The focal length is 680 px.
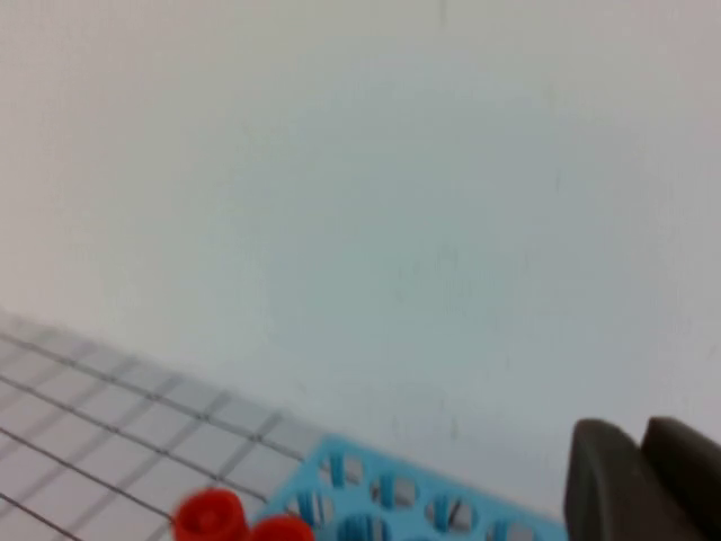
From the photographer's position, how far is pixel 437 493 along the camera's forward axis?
1.178 ft

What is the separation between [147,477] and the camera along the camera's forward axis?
0.422m

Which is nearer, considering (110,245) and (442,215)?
(442,215)

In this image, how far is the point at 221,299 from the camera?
43.3 cm

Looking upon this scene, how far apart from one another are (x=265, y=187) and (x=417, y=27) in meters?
0.126

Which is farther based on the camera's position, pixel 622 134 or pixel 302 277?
pixel 302 277

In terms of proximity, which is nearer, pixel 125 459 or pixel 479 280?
pixel 479 280

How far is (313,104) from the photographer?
33.1 cm

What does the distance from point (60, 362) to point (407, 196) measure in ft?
1.089

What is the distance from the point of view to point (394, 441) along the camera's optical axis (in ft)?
1.340

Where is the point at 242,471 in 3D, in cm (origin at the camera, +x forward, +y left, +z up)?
(42.0, 6.7, -11.8)

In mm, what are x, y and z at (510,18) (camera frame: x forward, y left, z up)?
(268, -62, 103)

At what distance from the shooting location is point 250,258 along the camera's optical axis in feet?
1.321

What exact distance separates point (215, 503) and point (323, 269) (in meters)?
0.147

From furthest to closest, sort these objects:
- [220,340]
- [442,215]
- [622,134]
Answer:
[220,340] > [442,215] > [622,134]

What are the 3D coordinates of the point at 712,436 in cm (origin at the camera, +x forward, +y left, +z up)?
(30.8, -16.2, -7.0)

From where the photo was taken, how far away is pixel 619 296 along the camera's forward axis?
0.300 m

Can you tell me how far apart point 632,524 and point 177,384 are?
1.464 feet

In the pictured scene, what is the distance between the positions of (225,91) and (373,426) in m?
0.211

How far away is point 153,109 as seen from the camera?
38.5 centimetres

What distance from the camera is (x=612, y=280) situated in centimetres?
29.9

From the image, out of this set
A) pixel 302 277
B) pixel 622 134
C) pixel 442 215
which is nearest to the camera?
pixel 622 134

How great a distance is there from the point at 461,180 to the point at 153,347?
0.938ft
